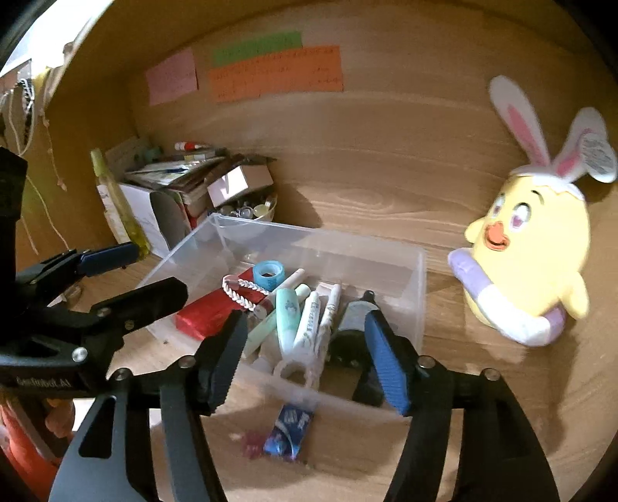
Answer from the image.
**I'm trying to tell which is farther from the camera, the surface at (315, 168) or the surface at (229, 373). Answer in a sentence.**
Comparing the surface at (229, 373) and the surface at (315, 168), the more distant object is the surface at (315, 168).

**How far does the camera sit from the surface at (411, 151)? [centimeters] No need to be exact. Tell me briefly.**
The surface at (411, 151) is at a depth of 25 cm.

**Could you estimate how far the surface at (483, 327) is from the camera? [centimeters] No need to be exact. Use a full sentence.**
The distance from the camera to the surface at (483, 327) comes out to 21 cm.

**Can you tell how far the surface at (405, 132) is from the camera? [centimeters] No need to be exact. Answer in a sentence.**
From where the picture was taken, the surface at (405, 132) is about 24 cm away.

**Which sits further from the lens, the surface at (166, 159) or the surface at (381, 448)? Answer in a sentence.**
Between the surface at (166, 159) and the surface at (381, 448), the one that lies farther from the camera is the surface at (166, 159).

